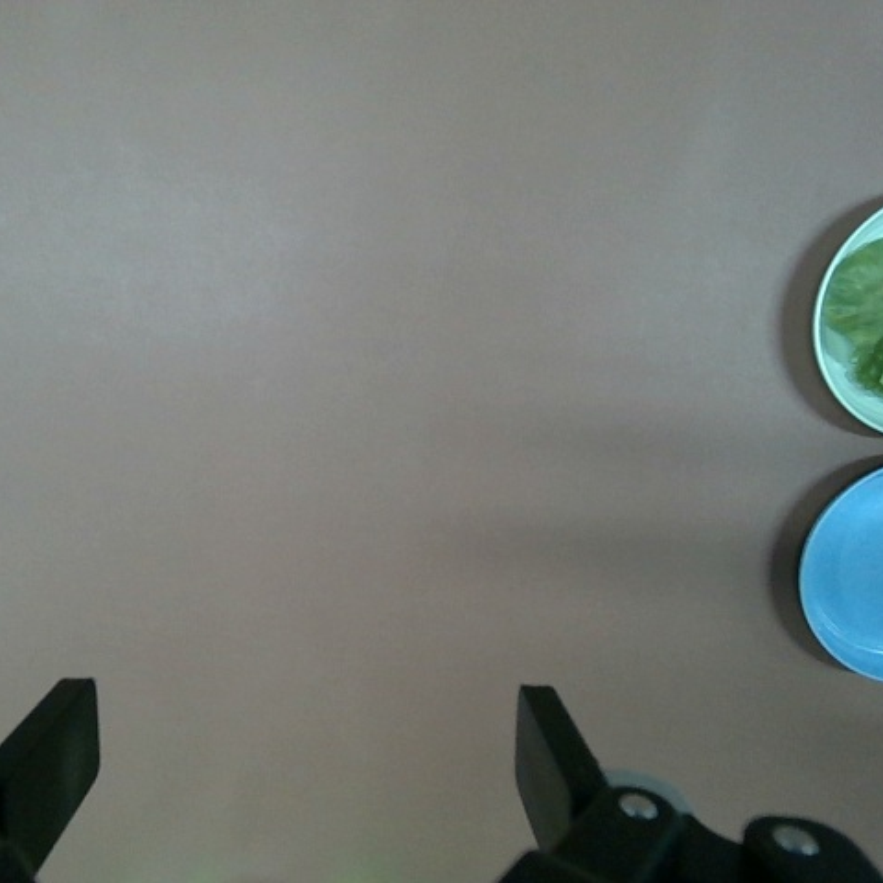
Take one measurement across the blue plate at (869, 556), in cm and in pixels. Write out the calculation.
Physical span ≈ 17.8 cm
Edge pixels: (868, 475), (868, 676)
Span in the image = 676 - 475 = 201 px
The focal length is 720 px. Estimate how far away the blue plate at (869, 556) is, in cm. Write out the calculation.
Depth = focal length * physical span / span in the image = 720 * 17.8 / 201 = 63.8 cm
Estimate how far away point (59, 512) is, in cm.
64.0
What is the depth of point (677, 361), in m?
0.59
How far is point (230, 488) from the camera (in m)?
0.63
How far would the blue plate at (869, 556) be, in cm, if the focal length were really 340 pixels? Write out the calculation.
Depth = focal length * physical span / span in the image = 340 * 17.8 / 201 = 30.1 cm
